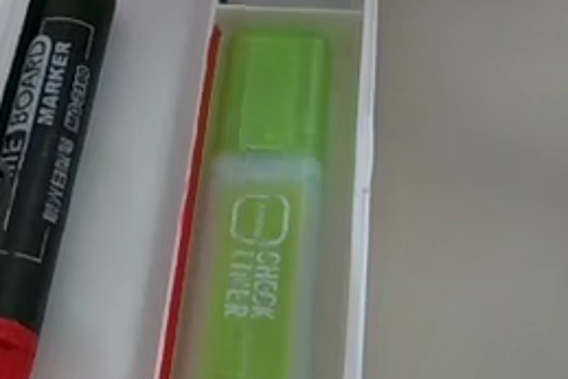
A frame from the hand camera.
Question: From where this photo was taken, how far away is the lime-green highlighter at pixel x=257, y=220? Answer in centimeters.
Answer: Roughly 18 cm from the viewpoint.

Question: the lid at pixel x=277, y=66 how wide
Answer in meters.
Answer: About 0.02 m across.

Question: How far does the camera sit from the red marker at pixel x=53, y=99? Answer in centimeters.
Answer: Looks like 19 cm.

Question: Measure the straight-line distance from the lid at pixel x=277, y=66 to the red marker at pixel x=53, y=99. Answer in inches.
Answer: 2 in or so.

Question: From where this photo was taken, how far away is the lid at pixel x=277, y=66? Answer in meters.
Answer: Somewhere near 0.20 m.

